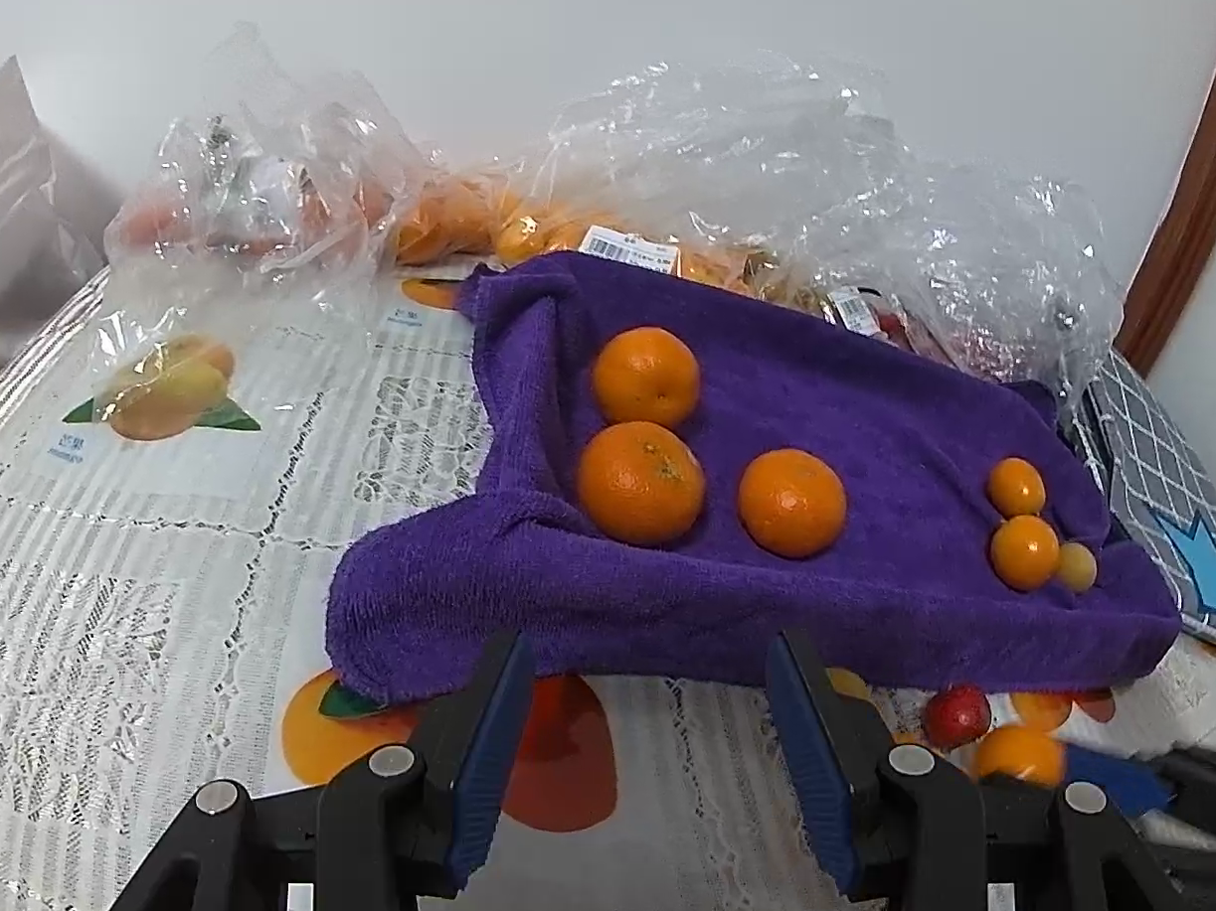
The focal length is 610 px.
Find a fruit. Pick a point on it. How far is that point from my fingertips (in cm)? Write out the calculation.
Where the fingertips would meet: pixel (649, 646), depth ≈ 13.1 cm
Fruit: pixel (640, 482), depth ≈ 18.6 cm
Ahead = object depth − fingertip depth = 18.6 − 13.1 = 5.5 cm
Right of the fingertips ≈ -0.3 cm
Down from the fingertips ≈ -3.6 cm
Straight-line distance = √(ahead² + right² + down²) = √(5.5² + (-0.3)² + (-3.6)²) = 6.6 cm
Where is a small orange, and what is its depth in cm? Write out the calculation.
Position in the image: (646, 375)
Edges: (593, 372), (699, 379)
Span in the image = √((699 − 593)² + (379 − 372)²) = 106 px
Real span ≈ 4.1 cm
Distance = focal length × real span ÷ span in the image = 610 × 4.1 ÷ 106 = 23.6 cm
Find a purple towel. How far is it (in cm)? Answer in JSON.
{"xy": [906, 603], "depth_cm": 17.0}
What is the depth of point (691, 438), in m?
0.26
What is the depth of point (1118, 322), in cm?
37.3
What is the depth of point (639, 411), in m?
0.23
